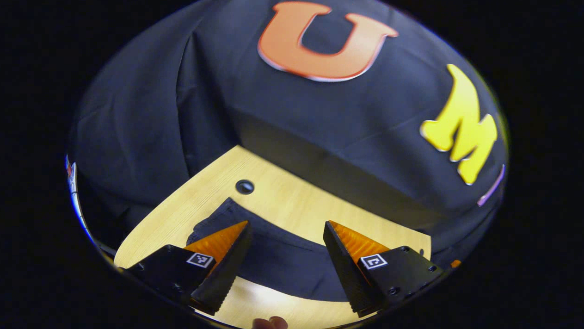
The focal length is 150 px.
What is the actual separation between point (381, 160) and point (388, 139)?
0.07 m

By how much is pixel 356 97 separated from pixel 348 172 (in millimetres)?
231

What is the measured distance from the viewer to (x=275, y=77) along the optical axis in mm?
343

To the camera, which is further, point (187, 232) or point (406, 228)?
point (406, 228)

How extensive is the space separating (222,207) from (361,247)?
0.31 meters

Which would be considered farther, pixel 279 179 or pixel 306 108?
pixel 279 179

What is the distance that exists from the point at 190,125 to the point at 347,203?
70.3 centimetres

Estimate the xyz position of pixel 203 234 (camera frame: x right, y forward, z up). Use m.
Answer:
(-0.185, 0.235, -0.165)

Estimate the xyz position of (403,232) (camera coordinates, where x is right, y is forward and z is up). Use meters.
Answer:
(0.432, 0.389, -0.297)

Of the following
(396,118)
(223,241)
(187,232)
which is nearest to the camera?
(223,241)

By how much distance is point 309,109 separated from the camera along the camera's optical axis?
0.36 meters

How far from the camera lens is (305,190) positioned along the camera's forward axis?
17.33 inches

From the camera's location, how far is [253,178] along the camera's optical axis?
0.41 m

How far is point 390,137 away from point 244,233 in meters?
0.38

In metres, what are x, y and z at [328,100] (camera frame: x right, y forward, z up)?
(0.092, 0.329, 0.181)

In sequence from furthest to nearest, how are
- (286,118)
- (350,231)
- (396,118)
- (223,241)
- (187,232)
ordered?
(286,118), (396,118), (187,232), (350,231), (223,241)

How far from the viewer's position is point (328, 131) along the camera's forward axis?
0.37 metres

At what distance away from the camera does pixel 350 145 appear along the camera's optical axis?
0.36 meters

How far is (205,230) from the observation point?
0.25 m

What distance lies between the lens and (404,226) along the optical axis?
0.41 metres

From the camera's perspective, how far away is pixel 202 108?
1.664 feet

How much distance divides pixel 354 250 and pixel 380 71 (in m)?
0.39

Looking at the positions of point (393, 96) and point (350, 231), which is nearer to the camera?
point (350, 231)
